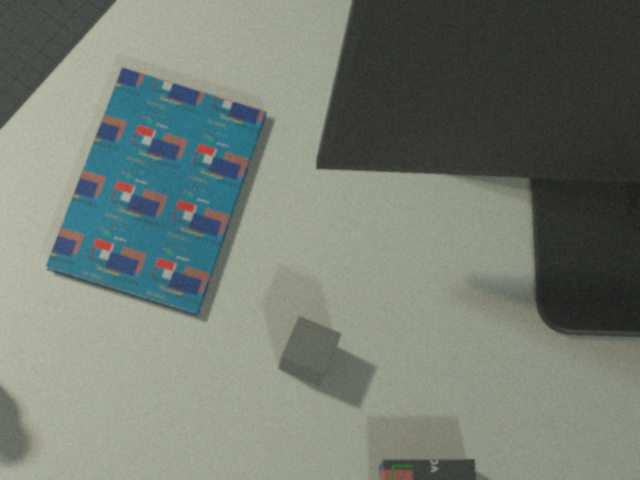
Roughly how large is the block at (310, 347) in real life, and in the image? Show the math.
True size ≈ 4.6 cm
Opposite edges: (298, 377), (320, 325)
Size in pixels = sqrt((320 - 298)^2 + (377 - 325)^2) = 56 px
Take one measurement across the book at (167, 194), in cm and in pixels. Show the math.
True size ≈ 12.6 cm
Opposite edges: (84, 166), (231, 216)
Size in pixels = sqrt((231 - 84)^2 + (216 - 166)^2) = 155 px
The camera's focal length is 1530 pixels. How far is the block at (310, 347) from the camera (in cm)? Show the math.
Distance = focal length * true size / size in pixels = 1530 * 4.6 / 56 = 125.7 cm
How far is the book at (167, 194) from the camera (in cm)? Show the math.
Distance = focal length * true size / size in pixels = 1530 * 12.6 / 155 = 124.4 cm
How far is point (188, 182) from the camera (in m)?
1.24
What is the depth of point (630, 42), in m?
0.93
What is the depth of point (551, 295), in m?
1.24
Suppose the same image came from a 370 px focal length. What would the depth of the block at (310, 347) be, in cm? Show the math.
Distance = focal length * true size / size in pixels = 370 * 4.6 / 56 = 30.4 cm
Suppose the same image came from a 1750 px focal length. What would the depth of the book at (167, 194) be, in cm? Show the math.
Distance = focal length * true size / size in pixels = 1750 * 12.6 / 155 = 142.3 cm
